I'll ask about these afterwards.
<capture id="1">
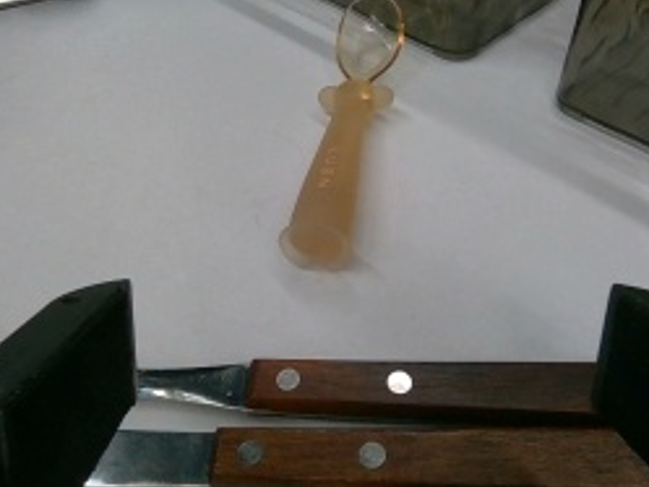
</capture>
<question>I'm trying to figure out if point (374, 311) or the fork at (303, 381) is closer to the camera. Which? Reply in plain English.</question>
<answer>The fork at (303, 381) is nearer the lens.</answer>
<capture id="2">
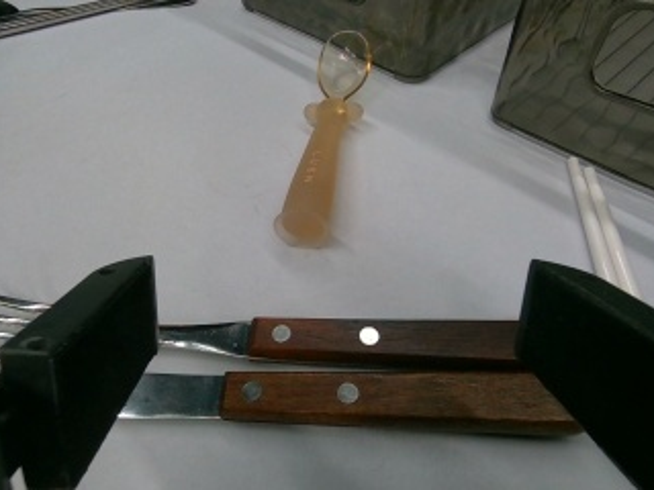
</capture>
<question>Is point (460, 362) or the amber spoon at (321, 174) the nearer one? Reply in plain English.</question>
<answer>Point (460, 362), by the look of it.</answer>
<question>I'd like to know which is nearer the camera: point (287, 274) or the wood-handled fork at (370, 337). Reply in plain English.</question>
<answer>The wood-handled fork at (370, 337) sits closer.</answer>
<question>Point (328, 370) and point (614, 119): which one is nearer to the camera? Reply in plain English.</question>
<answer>Point (328, 370) is nearer.</answer>
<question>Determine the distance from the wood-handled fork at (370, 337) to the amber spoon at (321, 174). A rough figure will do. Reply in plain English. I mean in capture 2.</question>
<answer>Best guess: 0.07 metres.</answer>
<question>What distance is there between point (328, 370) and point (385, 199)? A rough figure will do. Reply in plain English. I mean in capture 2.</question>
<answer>Somewhere around 0.08 metres.</answer>
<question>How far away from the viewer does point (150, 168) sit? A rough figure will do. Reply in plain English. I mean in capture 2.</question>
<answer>0.20 metres or so.</answer>
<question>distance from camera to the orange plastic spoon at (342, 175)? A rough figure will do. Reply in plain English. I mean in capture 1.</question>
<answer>Depth: 0.18 metres.</answer>
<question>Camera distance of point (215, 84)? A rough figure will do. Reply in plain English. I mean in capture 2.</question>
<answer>Looks like 0.24 metres.</answer>
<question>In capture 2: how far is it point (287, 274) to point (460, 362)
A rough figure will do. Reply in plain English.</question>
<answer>They're about 0.06 metres apart.</answer>
